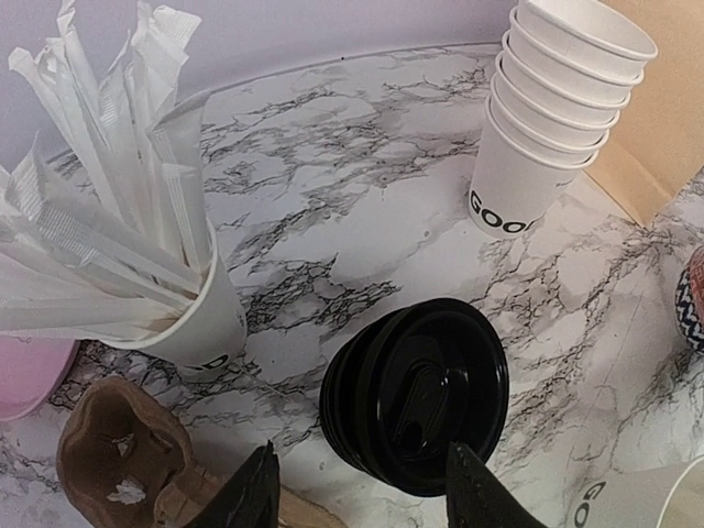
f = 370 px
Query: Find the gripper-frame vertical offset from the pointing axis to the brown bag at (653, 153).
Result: The TCP, moving up or down in the gripper's frame to center on the brown bag at (653, 153), needs to go 0.079 m up.
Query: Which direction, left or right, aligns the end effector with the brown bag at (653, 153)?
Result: Going by the photo, right.
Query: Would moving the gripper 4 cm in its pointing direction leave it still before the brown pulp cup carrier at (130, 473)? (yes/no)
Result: yes
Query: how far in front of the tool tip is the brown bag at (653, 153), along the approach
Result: About 0.225 m along the axis.
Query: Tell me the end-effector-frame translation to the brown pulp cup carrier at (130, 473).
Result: Move the gripper 0.171 m to the left, 0.138 m down and 0.067 m forward.
